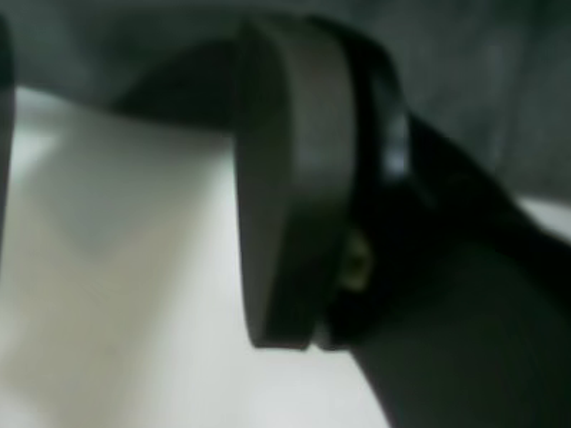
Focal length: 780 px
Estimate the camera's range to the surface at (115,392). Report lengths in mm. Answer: Around 137 millimeters.
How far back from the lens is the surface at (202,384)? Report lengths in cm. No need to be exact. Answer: Its depth is about 14 centimeters.
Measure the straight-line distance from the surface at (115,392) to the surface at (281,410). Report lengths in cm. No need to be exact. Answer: The distance is about 3 centimeters.
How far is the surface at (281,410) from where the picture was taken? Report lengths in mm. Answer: 141 millimeters or so.
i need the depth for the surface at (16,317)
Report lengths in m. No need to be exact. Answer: The camera is 0.13 meters from the surface at (16,317).
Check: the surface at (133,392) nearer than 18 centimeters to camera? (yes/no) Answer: yes
